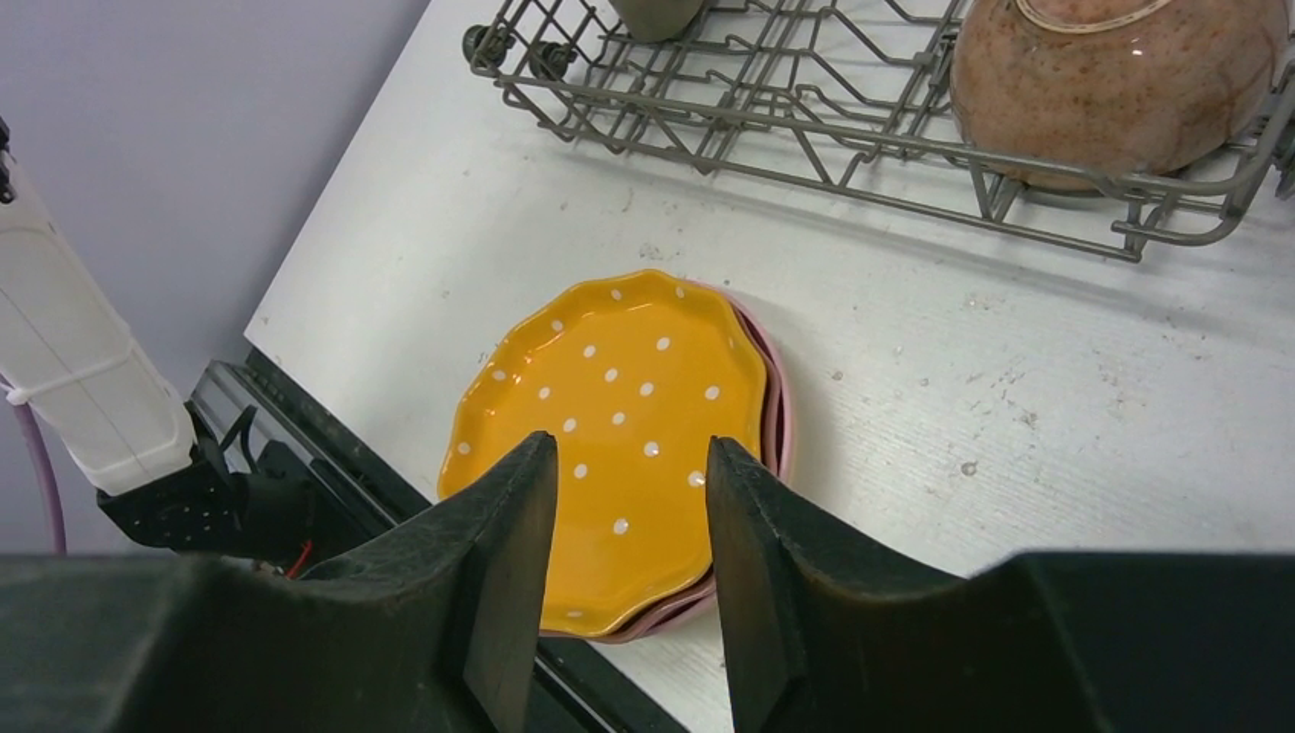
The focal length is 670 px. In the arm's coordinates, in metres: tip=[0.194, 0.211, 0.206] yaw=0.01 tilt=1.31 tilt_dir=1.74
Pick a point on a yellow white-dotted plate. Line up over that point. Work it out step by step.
Yellow white-dotted plate: pixel (613, 413)
Spot straight below the gripper: (868, 546)
Offset right in the image ≈ -0.114 m
Offset up in the image ≈ 0.073 m
Image right, in the arm's axes = (cos(yaw), sin(yaw)) = (cos(0.01), sin(0.01)) = (1.000, 0.010)
Image up, in the arm's axes = (-sin(yaw), cos(yaw)) = (-0.010, 1.000)
Move = offset right · image right + offset up · image up = -0.114 · (1.000, 0.010) + 0.073 · (-0.010, 1.000) = (-0.115, 0.072) m
Target = tip + move = (0.194, 0.211) + (-0.115, 0.072) = (0.079, 0.283) m
Length of the move = √((-0.115)² + 0.072²) = 0.136 m
Already lined up (within 0.02 m)? 0.136 ≥ 0.02, so no
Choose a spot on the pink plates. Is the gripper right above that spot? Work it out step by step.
Pink plates: pixel (776, 400)
Spot straight below the gripper: (868, 546)
Offset right in the image ≈ -0.021 m
Offset up in the image ≈ 0.062 m
Image right, in the arm's axes = (cos(yaw), sin(yaw)) = (cos(0.01), sin(0.01)) = (1.000, 0.010)
Image up, in the arm's axes = (-sin(yaw), cos(yaw)) = (-0.010, 1.000)
Move = offset right · image right + offset up · image up = -0.021 · (1.000, 0.010) + 0.062 · (-0.010, 1.000) = (-0.022, 0.062) m
Target = tip + move = (0.194, 0.211) + (-0.022, 0.062) = (0.172, 0.273) m
Length of the move = √((-0.022)² + 0.062²) = 0.066 m
Lined up (within 0.02 m)? 0.066 ≥ 0.02, so no
